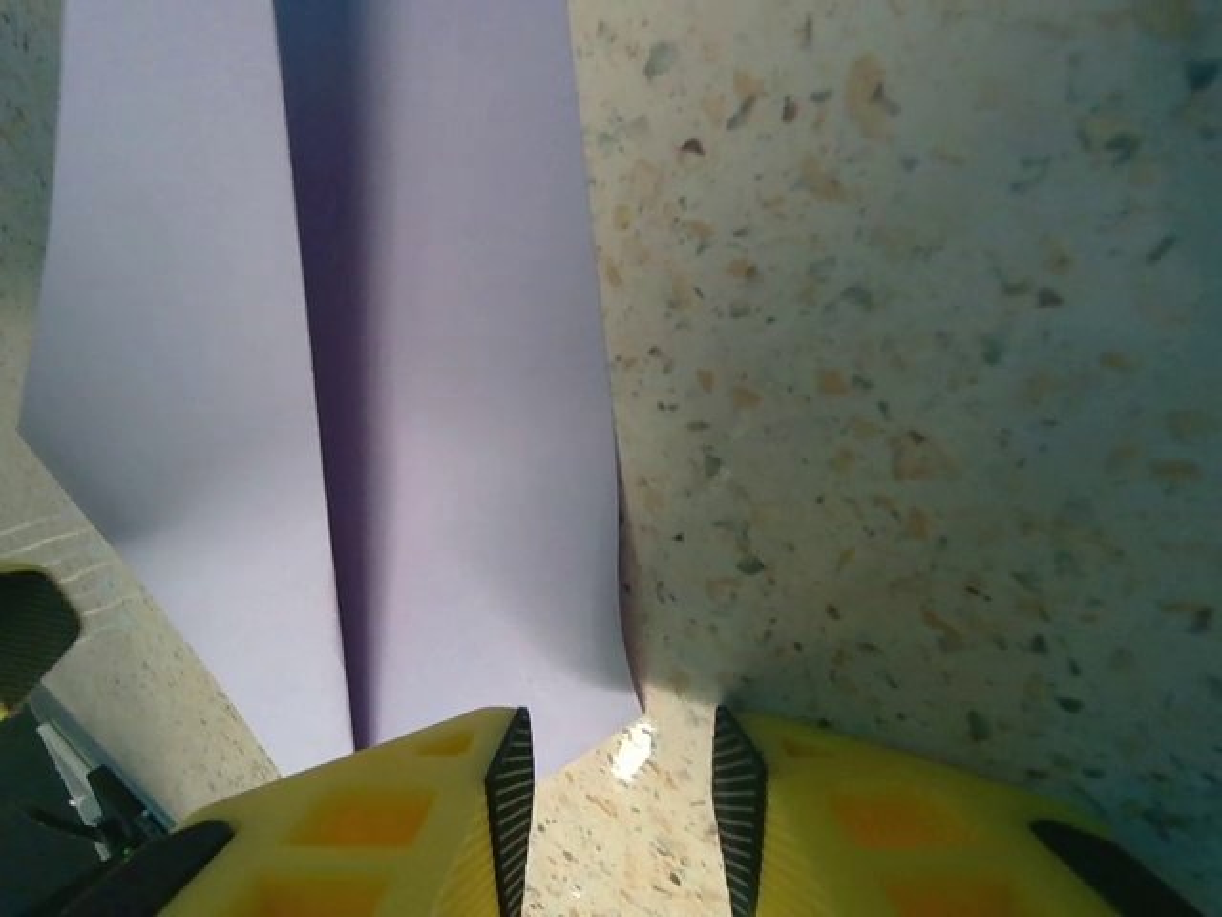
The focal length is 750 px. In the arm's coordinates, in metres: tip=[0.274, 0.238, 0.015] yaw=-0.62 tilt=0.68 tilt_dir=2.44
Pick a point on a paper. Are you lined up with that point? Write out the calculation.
Paper: pixel (155, 205)
Where the gripper would land if it went straight down: (663, 708)
Error right in the picture ≈ -0.118 m
Error up in the picture ≈ 0.061 m
Picture right, in the arm's axes = (cos(yaw), sin(yaw)) = (cos(-0.62), sin(-0.62)) = (0.814, -0.581)
Picture up, in the arm's axes = (-sin(yaw), cos(yaw)) = (0.581, 0.814)
Move = error right · picture right + error up · picture up = -0.118 · (0.814, -0.581) + 0.061 · (0.581, 0.814) = (-0.061, 0.118) m
Target = tip + move = (0.274, 0.238) + (-0.061, 0.118) = (0.213, 0.356) m
Distance to move = √((-0.061)² + 0.118²) = 0.133 m
Lined up (within 0.02 m)? 0.133 ≥ 0.02, so no
